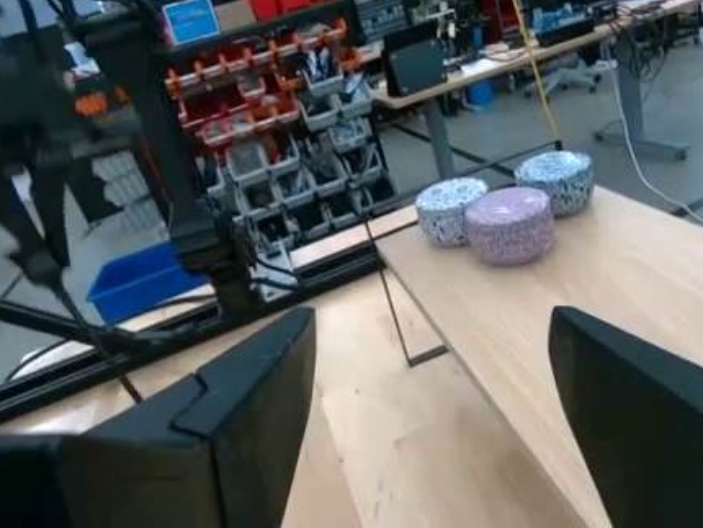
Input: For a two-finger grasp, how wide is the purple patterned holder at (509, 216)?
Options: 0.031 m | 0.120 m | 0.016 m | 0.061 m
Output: 0.061 m
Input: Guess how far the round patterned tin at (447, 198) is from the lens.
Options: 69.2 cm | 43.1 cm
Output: 43.1 cm
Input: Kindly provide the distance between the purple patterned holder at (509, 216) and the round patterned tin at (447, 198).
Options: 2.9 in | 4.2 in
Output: 2.9 in
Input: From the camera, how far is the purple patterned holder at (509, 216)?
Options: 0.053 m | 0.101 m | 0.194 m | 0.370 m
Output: 0.370 m
